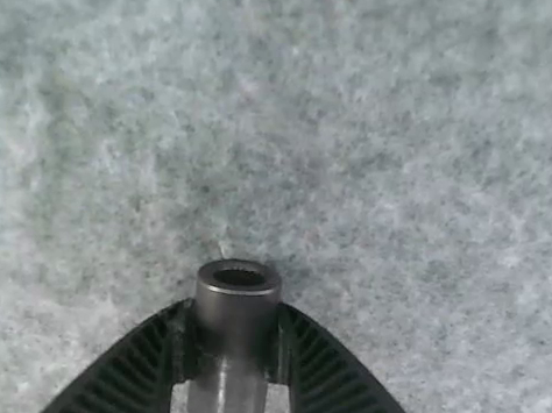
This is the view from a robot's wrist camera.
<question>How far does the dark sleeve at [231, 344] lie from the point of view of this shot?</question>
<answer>0.107m</answer>
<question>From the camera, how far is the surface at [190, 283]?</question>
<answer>0.120m</answer>
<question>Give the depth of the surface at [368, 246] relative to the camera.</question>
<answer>0.117m</answer>
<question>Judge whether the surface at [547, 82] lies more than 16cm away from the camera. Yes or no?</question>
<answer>No</answer>
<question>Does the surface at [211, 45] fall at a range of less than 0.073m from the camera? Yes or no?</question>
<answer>No</answer>
